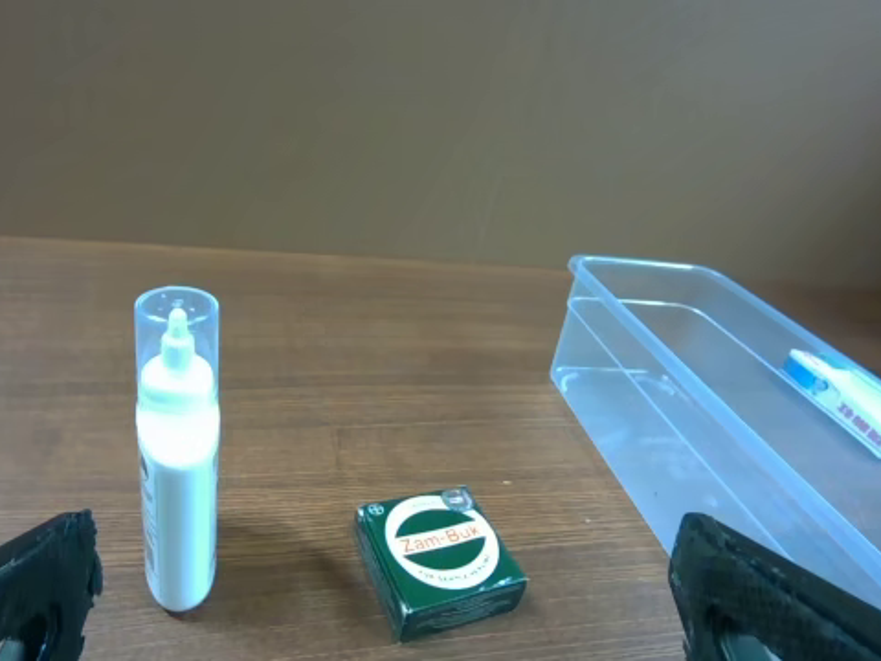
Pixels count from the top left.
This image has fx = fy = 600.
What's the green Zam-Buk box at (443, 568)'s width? 2.6 inches
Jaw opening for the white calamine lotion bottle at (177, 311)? 1.1 inches
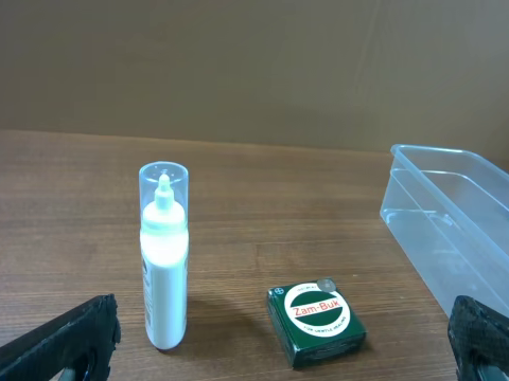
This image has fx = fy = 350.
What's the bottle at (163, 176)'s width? 1.1 inches
